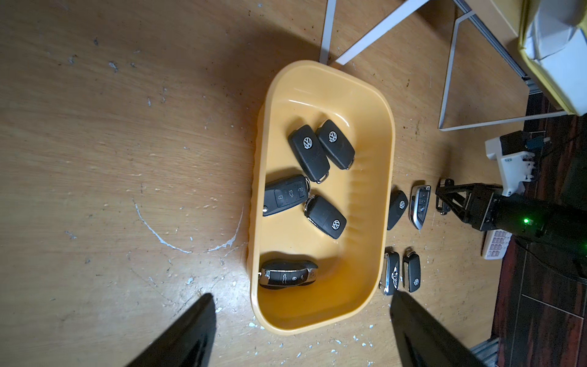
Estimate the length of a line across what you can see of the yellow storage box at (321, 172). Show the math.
Physical size ~ 25.2 cm
Edges: (310, 329), (330, 67)
Size in the image = sqrt((330 - 310)**2 + (329 - 67)**2) = 263 px
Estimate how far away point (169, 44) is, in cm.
19.3
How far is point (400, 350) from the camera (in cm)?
7.2
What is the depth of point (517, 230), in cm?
29.7
